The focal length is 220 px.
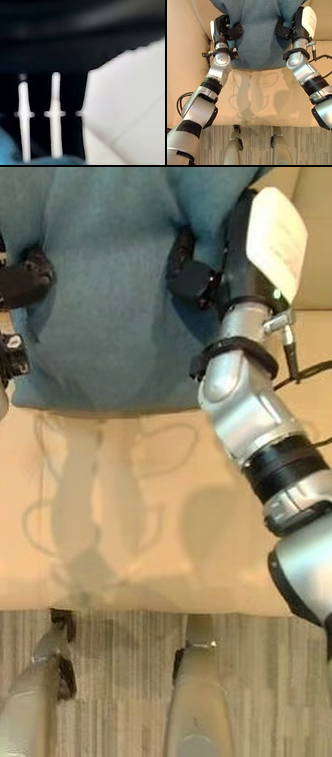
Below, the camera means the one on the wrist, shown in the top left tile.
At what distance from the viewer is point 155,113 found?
41.3cm

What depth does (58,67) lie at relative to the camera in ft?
0.238

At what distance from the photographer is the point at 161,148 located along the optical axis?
1.260ft

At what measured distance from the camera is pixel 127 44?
71 millimetres

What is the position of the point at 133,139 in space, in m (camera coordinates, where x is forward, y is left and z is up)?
(0.385, -0.084, -0.097)

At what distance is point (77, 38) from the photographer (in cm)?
6.2

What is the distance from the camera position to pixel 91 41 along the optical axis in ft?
0.212

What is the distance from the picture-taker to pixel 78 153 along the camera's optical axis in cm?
11.7

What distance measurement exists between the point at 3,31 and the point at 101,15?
0.080 feet

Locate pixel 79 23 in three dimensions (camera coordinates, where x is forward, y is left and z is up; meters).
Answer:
(0.059, 0.001, 0.014)

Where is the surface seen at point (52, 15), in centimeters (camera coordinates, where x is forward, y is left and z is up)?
(5.5, 0.7, 1.6)

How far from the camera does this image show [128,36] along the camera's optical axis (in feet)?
0.222

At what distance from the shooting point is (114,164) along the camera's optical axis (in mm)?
359
